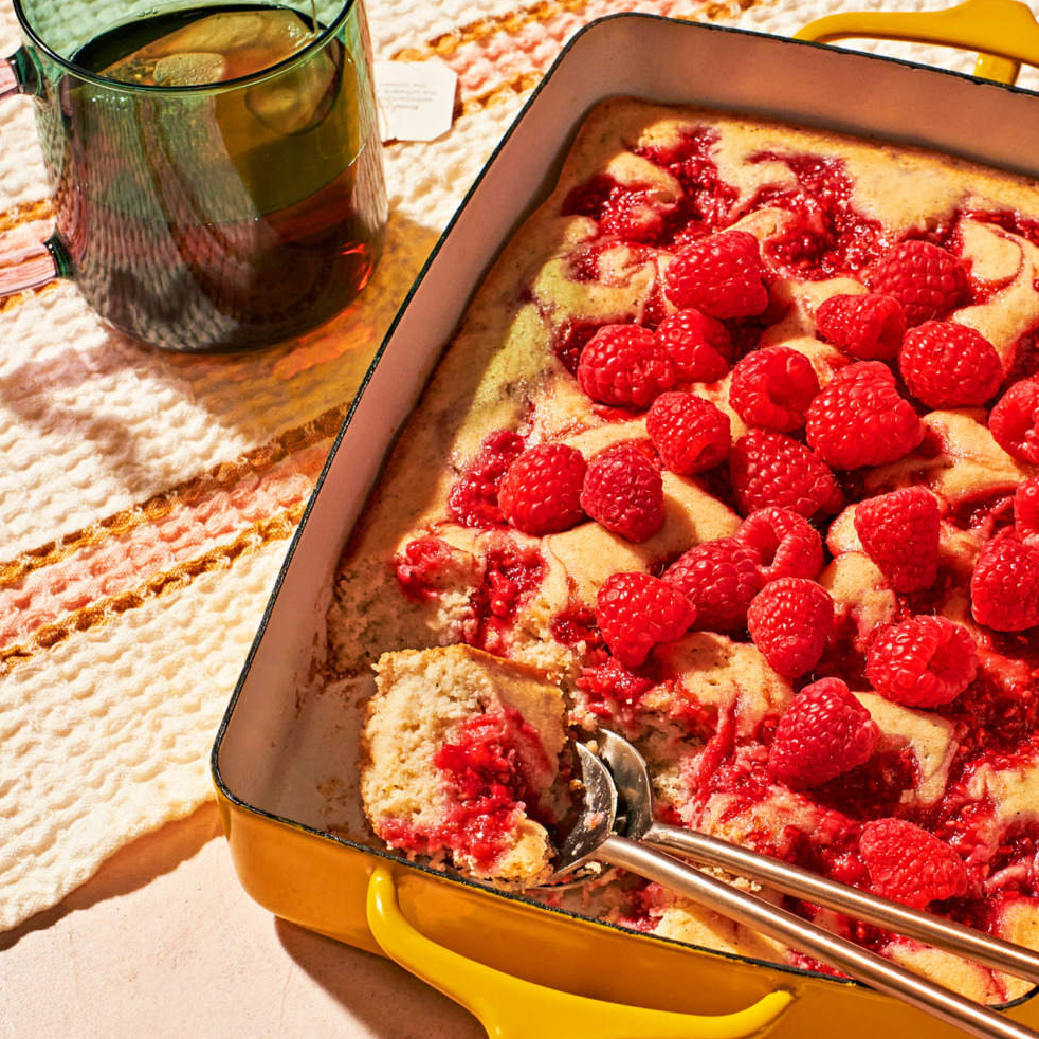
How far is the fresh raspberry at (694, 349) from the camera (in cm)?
127.1
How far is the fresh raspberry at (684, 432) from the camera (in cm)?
124.2
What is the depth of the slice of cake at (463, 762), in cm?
118.9
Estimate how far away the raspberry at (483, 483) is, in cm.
125.2
